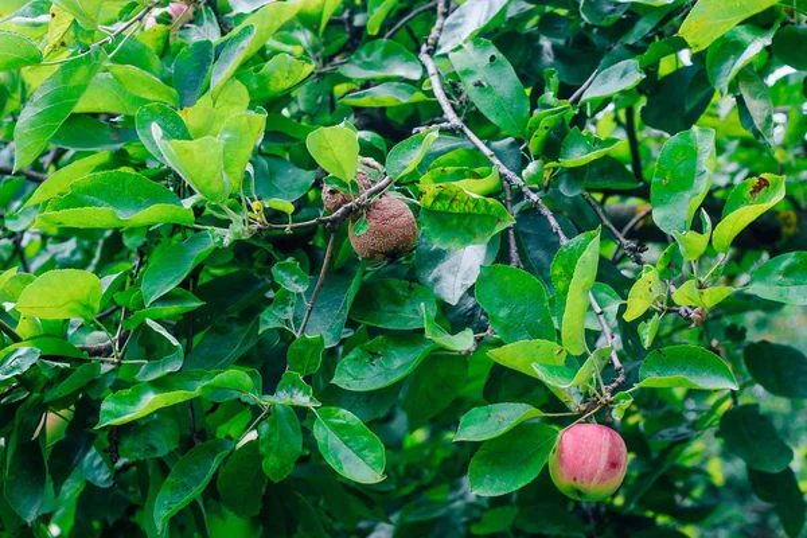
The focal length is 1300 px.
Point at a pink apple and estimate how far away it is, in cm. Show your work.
Position in the image: (588, 462)
Edges: (556, 484), (622, 439)
Apparent span = √((622 - 556)² + (484 - 439)²) = 80 px
True span ≈ 4.9 cm
Depth = focal length · true span / apparent span = 1300 · 4.9 / 80 = 79.6 cm
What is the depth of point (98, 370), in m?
0.917
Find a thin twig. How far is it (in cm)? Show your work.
Position in the image: (339, 211)
Edges: (258, 227), (392, 183)
Apparent span = √((392 - 258)² + (227 - 183)²) = 141 px
True span ≈ 9.3 cm
Depth = focal length · true span / apparent span = 1300 · 9.3 / 141 = 85.7 cm
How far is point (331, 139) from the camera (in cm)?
82.1
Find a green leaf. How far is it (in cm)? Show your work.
Position in the image: (114, 203)
Edges: (39, 213), (191, 210)
Apparent span = √((191 - 39)² + (213 - 210)²) = 152 px
True span ≈ 9.8 cm
Depth = focal length · true span / apparent span = 1300 · 9.8 / 152 = 83.8 cm
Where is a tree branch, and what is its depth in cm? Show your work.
Position in the image: (318, 284)
Edges: (299, 336), (335, 232)
Apparent span = √((335 - 299)² + (336 - 232)²) = 110 px
True span ≈ 7.5 cm
Depth = focal length · true span / apparent span = 1300 · 7.5 / 110 = 88.6 cm
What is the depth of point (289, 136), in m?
1.065
